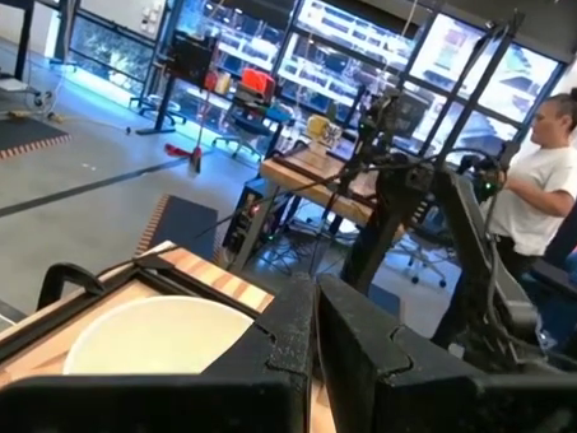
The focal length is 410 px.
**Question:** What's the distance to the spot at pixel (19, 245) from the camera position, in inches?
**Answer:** about 79.9 inches

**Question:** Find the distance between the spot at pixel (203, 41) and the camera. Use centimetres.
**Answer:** about 435.5 centimetres

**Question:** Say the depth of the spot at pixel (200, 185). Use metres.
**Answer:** about 3.835 metres

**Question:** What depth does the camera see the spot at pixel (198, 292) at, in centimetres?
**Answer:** about 82.3 centimetres

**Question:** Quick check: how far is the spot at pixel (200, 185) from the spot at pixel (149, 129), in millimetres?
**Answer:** about 1251 millimetres

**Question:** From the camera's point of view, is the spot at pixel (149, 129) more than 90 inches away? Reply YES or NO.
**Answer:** YES

